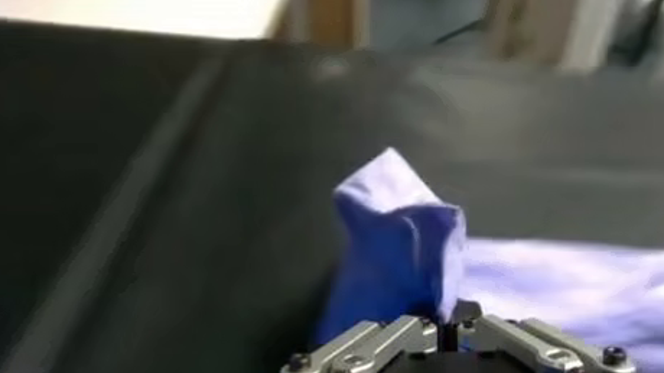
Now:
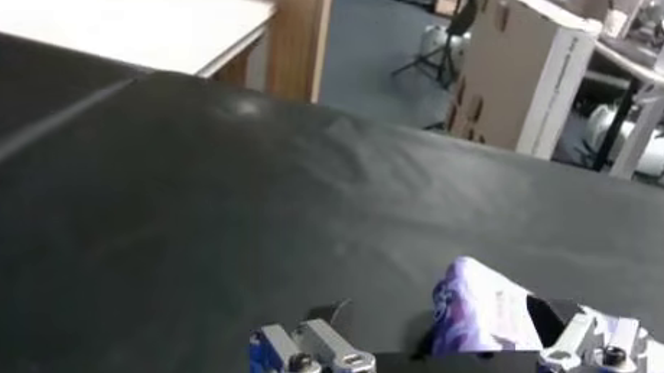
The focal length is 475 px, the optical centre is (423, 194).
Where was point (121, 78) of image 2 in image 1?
[209, 59]
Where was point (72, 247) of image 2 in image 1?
[251, 242]
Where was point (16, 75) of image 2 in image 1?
[123, 74]
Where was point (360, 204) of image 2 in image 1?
[470, 156]
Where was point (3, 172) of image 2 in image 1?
[163, 178]
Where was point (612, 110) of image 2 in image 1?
out of view
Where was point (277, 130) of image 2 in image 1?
[369, 88]
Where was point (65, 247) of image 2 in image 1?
[245, 243]
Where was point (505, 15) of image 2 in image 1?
out of view
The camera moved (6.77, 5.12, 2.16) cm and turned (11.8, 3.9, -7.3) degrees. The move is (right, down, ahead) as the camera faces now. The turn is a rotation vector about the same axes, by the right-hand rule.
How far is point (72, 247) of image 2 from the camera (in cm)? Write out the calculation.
Same point in image 1: (251, 242)
Lens distortion: small
Without the rotation = (251, 242) rotated by (-11.8, -3.9, 7.3) degrees = (194, 321)
Shift in x = 194 - 72 = 122 px
Pixels from centre = 194 - 423 = -229 px
Depth = (focal length · move right - pixels from centre · move ahead) / shift = (475 · 6.77 - (-229) · 2.16) / 122 = (3215.75 - (-494.64)) / 122 = 3710.39 / 122 = 30.4 cm
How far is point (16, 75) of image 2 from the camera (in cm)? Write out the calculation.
Same point in image 1: (123, 74)
Lens distortion: small
Without the rotation = (123, 74) rotated by (-11.8, -3.9, 7.3) degrees = (101, 132)
Shift in x = 101 - 16 = 85 px
Pixels from centre = 101 - 423 = -322 px
Depth = (focal length · move right - pixels from centre · move ahead) / shift = (475 · 6.77 - (-322) · 2.16) / 85 = (3215.75 - (-695.52)) / 85 = 3911.27 / 85 = 46.0 cm
